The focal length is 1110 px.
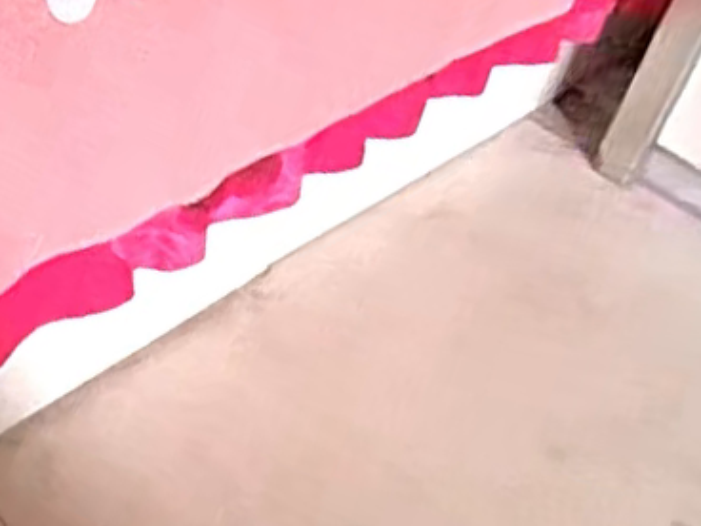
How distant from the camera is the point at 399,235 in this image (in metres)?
1.154

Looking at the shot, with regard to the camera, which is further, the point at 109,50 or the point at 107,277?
the point at 107,277

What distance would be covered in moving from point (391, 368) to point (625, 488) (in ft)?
0.690

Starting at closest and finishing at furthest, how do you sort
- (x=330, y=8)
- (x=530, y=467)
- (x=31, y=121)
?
(x=31, y=121), (x=330, y=8), (x=530, y=467)

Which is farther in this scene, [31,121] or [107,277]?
[107,277]

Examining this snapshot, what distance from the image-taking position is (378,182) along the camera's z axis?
1.071 metres

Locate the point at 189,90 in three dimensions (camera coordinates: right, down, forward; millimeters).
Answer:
(-111, -119, 762)

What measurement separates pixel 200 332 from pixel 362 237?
0.676 feet

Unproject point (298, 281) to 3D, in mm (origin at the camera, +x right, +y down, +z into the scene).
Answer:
(-51, 17, 1049)

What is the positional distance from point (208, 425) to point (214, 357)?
69 mm

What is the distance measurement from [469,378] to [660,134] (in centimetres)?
39.8

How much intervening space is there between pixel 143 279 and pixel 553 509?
38.9 centimetres

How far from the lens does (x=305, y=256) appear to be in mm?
1060

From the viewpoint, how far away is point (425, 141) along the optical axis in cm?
111.1

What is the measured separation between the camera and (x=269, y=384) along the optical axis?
38.63 inches

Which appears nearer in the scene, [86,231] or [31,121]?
[31,121]

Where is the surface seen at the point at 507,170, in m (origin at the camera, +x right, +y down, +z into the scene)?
(0.162, -0.100, 1.267)

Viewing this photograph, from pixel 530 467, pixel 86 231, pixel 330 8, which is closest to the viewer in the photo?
pixel 86 231

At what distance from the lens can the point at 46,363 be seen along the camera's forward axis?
808 mm

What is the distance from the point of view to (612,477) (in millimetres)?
1007

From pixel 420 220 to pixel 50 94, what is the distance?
0.579m

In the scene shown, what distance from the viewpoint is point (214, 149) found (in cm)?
82.0

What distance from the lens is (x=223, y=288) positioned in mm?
966
